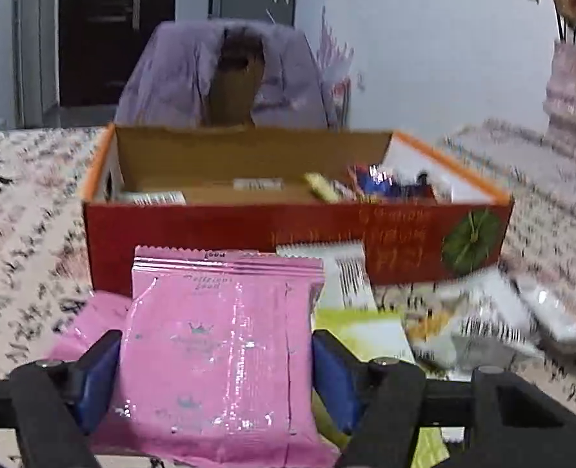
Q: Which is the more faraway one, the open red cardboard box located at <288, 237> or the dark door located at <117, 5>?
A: the dark door
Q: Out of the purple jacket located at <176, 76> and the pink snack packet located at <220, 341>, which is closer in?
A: the pink snack packet
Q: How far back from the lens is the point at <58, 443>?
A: 6.5 cm
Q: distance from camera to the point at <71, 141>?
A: 65.4 cm
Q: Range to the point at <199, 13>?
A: 436.5 cm
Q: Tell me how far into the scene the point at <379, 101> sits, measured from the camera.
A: 190.0 cm
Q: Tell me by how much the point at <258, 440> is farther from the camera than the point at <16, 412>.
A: 4.2 cm
